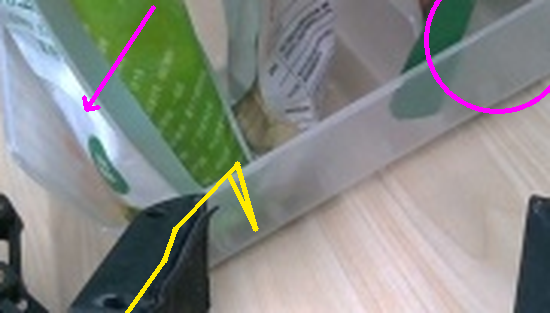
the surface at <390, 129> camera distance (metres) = 0.260
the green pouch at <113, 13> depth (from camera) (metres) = 0.244
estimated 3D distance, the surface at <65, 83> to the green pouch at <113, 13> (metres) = 0.039
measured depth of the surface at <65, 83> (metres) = 0.265
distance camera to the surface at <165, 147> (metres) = 0.230
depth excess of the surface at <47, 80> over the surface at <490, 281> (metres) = 0.042
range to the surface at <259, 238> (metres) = 0.280
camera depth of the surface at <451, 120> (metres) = 0.272
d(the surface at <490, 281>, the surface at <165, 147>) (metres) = 0.125
